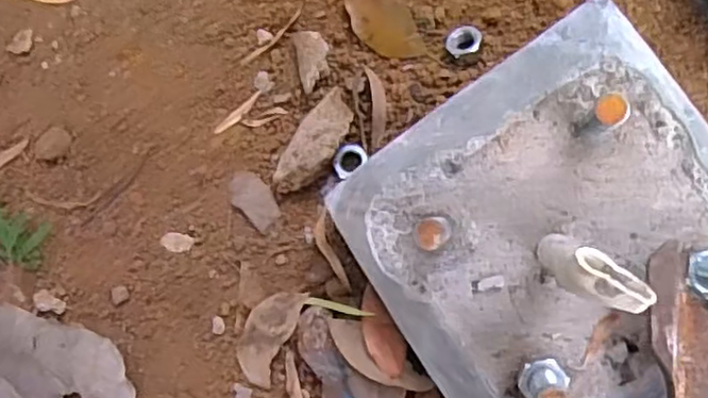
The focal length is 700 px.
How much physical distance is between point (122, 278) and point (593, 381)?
0.323 metres

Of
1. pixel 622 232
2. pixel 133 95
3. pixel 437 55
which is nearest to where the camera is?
pixel 622 232

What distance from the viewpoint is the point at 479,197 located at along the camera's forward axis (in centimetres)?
39.4

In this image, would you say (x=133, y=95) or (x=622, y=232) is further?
(x=133, y=95)

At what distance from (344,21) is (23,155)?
26.8cm

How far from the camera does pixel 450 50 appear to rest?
473 millimetres

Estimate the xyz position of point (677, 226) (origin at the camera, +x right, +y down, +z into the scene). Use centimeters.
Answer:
(17.3, 1.5, 37.6)

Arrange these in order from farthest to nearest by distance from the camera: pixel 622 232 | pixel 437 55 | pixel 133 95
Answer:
pixel 133 95 → pixel 437 55 → pixel 622 232

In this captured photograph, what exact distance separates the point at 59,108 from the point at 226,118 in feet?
0.462

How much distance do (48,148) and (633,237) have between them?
1.379 feet

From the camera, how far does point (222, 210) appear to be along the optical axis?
19.74 inches

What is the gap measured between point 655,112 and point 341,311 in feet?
0.708

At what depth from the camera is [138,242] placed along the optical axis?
50.6 cm

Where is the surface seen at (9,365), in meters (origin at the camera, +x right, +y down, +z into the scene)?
(-0.241, 0.116, 0.490)

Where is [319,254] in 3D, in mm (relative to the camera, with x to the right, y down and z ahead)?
(-23, 38, 474)

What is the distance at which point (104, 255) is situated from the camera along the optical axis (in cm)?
50.8

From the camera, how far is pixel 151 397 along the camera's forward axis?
490 millimetres

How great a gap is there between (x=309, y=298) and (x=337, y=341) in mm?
36

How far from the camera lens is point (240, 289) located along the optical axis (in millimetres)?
490

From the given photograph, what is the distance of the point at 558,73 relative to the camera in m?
0.382

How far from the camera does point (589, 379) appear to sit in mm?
381

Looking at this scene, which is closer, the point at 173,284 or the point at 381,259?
the point at 381,259

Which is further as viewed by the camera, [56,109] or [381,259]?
[56,109]
